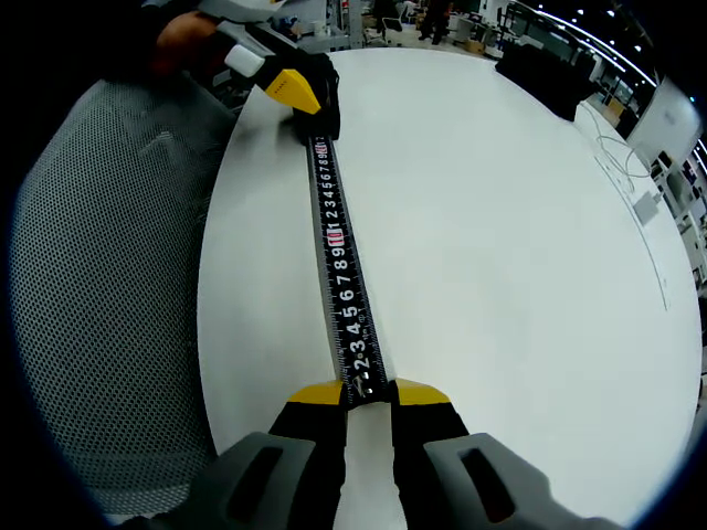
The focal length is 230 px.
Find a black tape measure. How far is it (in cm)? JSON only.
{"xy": [347, 308], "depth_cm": 12.8}
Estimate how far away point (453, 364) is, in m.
0.132
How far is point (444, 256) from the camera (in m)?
0.159
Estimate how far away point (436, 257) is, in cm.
15.9
